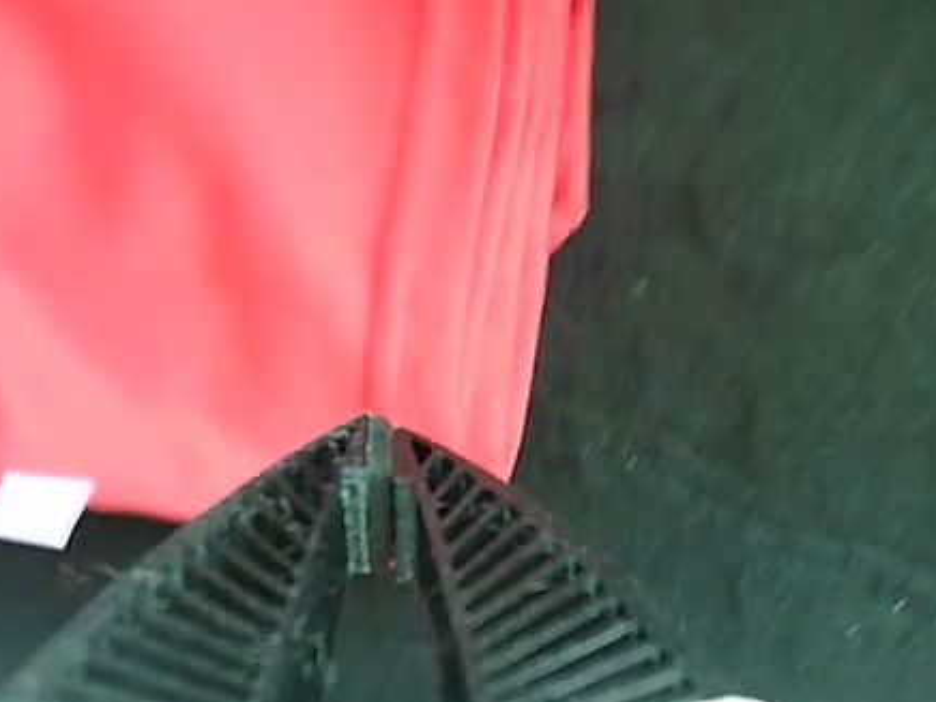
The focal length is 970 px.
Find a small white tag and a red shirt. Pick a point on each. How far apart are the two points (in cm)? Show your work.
Small white tag: pixel (35, 505), depth ≈ 21.3 cm
Red shirt: pixel (108, 136), depth ≈ 21.5 cm
Gap in the image plane ≈ 8.2 cm
Depth gap = 21.5 - 21.3 = 0.2 cm
Total distance = √(gap in the image plane² + depth gap²) = √(8.2² + 0.2²) = 8.2 cm
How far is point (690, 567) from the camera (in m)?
0.21
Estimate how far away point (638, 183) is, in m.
0.21
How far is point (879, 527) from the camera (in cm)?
20.6
